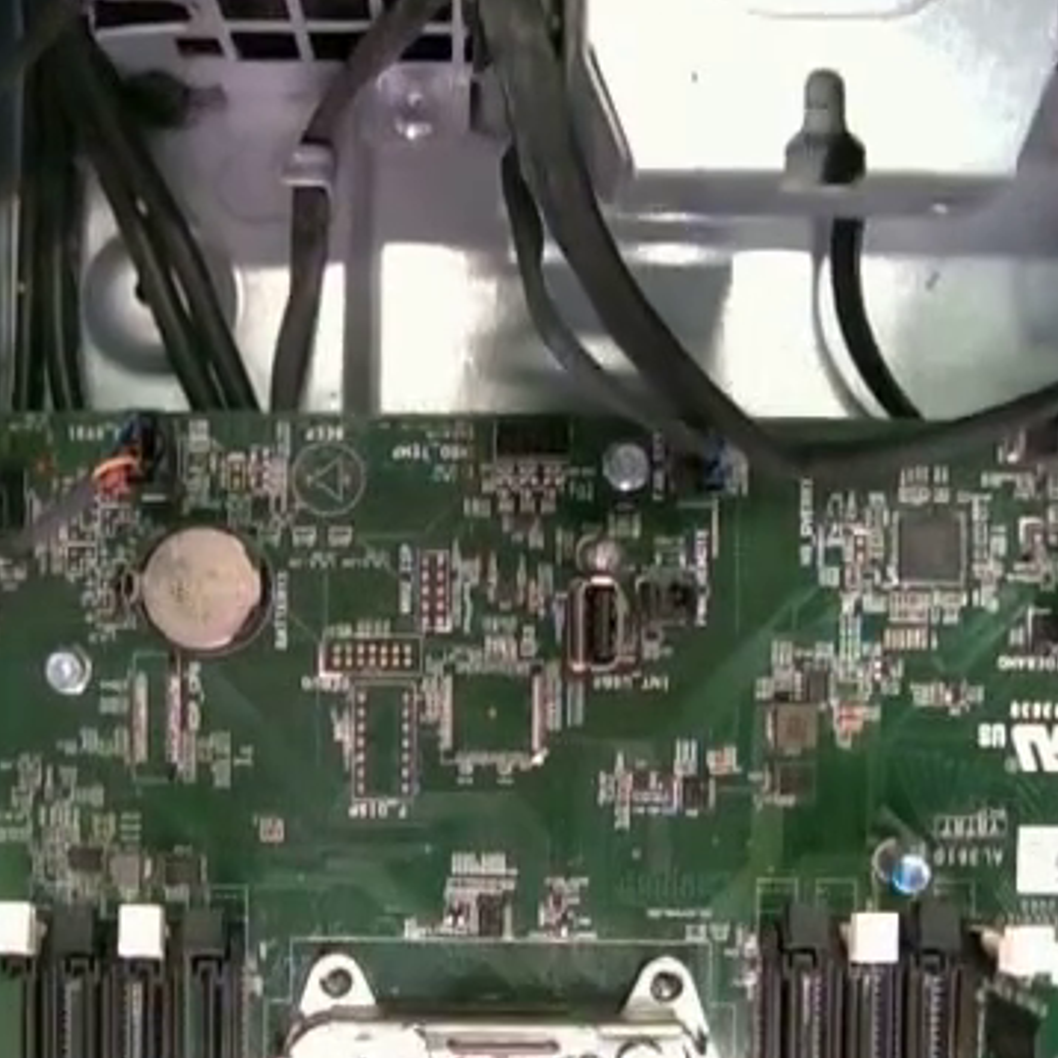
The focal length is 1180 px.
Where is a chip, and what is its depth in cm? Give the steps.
Location: (932, 539)
Edge pixels: (930, 509), (930, 583)
Span in the image = 583 - 509 = 74 px
Real span ≈ 1.3 cm
Depth = focal length · real span / span in the image = 1180 · 1.3 / 74 = 20.7 cm
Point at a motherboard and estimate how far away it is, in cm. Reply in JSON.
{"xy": [911, 834], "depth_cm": 19.9}
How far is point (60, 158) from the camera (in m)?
0.214
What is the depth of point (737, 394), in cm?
21.2
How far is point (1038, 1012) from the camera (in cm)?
17.6
